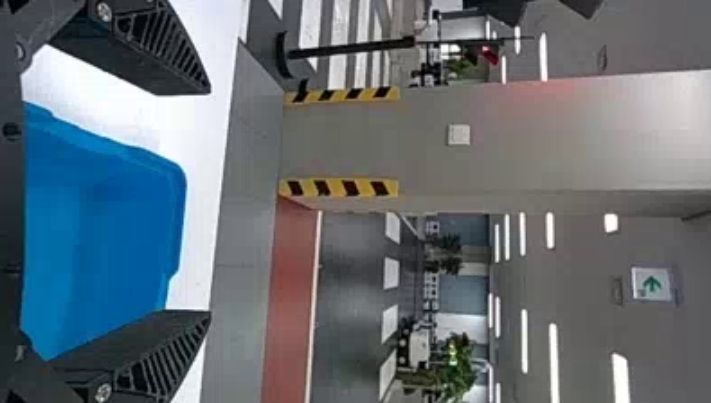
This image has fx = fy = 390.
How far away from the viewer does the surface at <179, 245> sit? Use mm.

~431 mm

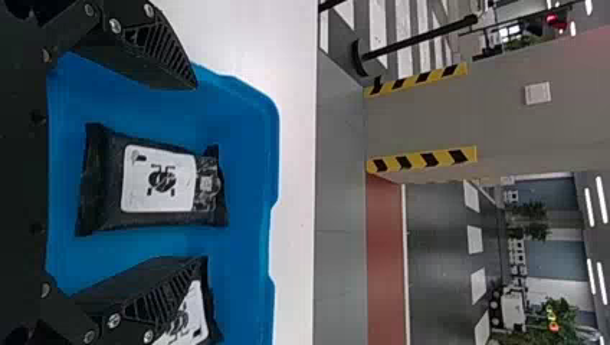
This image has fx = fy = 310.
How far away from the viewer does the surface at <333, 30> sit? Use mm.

~2308 mm

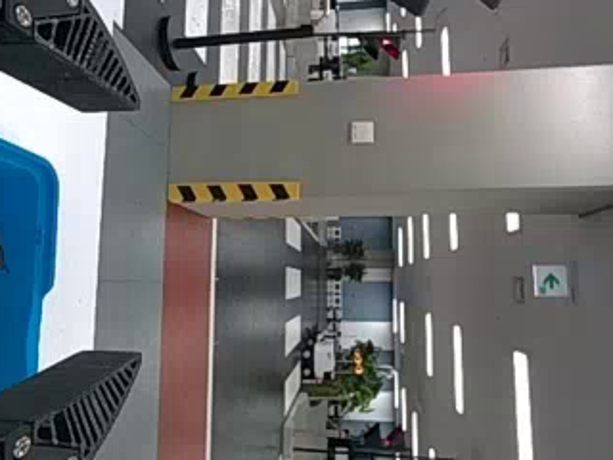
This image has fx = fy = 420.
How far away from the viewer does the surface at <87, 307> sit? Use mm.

~541 mm

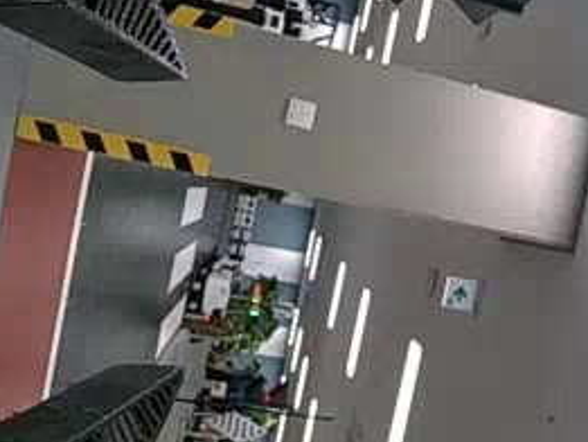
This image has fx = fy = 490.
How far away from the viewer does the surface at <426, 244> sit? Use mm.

~4757 mm

